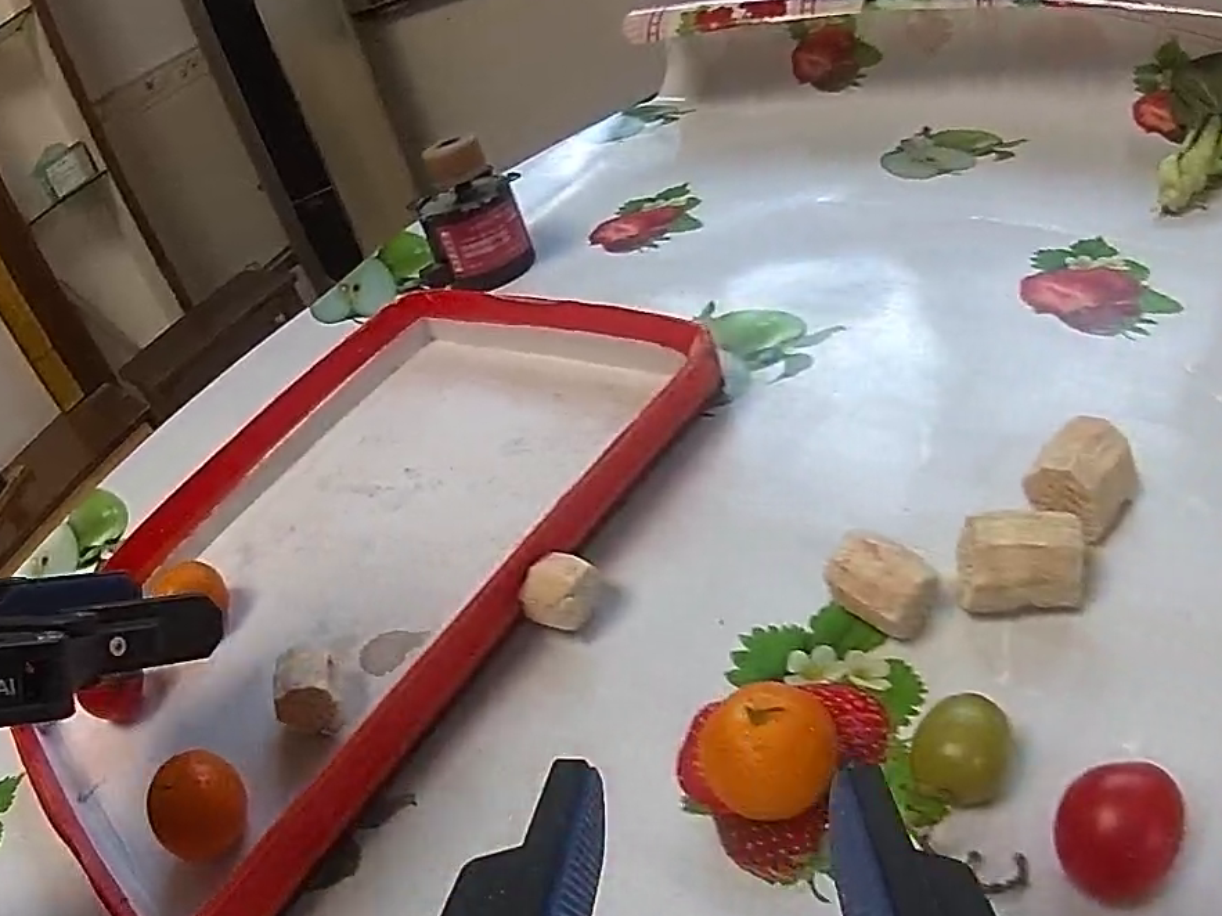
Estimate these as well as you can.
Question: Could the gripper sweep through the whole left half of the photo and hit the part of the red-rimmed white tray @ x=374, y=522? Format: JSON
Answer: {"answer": "yes"}

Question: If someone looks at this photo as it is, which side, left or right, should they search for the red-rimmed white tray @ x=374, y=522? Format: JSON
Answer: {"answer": "left"}

